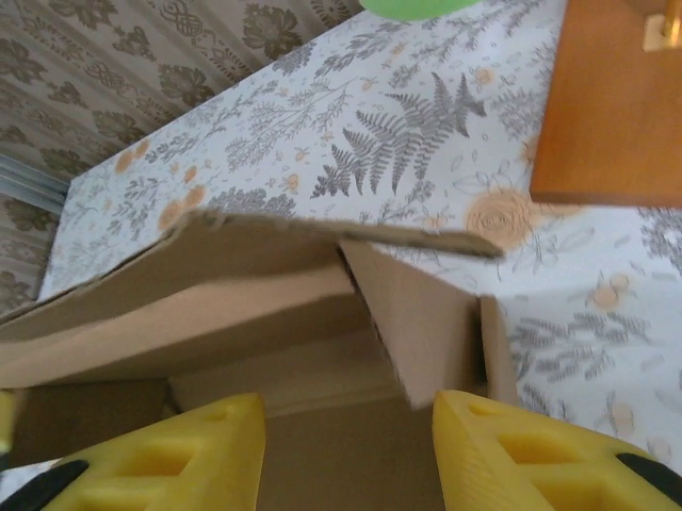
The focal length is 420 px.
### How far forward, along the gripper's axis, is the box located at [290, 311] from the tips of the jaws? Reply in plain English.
Along where the gripper points, the separation between its tips and the box located at [290, 311] is 8.8 cm.

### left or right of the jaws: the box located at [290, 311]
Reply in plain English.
For alignment with the box located at [290, 311], the direction of travel is left.

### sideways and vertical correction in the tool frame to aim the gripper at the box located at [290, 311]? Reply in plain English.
The in-plane displacement from the gripper axis to the box located at [290, 311] amounts to 2.4 cm left and 2.9 cm down.

